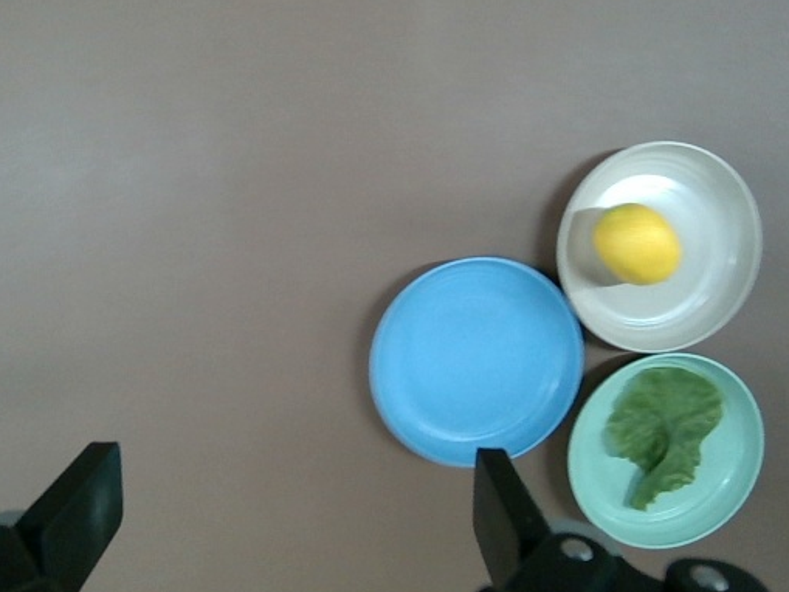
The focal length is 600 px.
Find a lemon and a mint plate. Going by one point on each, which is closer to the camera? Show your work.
Lemon: at (637, 244), depth ~ 50.4 cm
Mint plate: at (735, 492), depth ~ 58.0 cm
Depths: 50.4 < 58.0
Answer: lemon
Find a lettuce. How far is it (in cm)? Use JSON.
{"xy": [664, 428], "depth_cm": 57.5}
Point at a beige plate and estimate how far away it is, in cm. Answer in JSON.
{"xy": [720, 290], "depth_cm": 56.0}
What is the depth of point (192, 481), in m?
0.562
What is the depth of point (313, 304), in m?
0.556
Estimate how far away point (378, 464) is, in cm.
57.4
